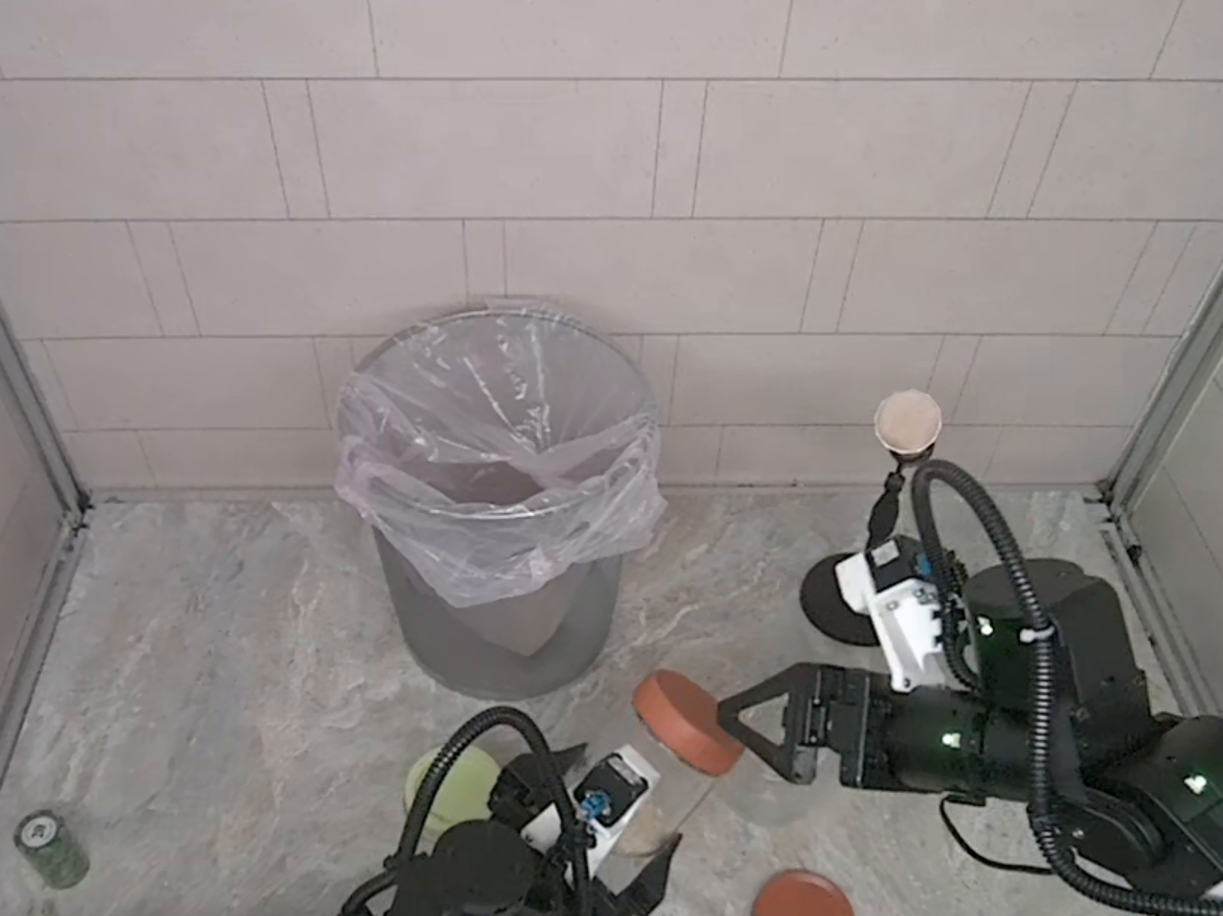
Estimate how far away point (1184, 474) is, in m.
1.19
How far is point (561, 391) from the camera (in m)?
0.99
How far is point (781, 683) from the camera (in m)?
0.62
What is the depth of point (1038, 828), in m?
0.51
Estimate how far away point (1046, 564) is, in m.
0.56
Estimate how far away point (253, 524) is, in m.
1.20
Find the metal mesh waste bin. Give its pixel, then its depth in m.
(440, 635), 1.073 m
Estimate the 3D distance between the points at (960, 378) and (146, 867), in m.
0.92
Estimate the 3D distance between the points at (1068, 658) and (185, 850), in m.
0.73
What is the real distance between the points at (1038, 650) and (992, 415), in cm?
76.6
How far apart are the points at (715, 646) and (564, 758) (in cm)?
39.1
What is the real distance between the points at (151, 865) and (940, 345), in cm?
90.0
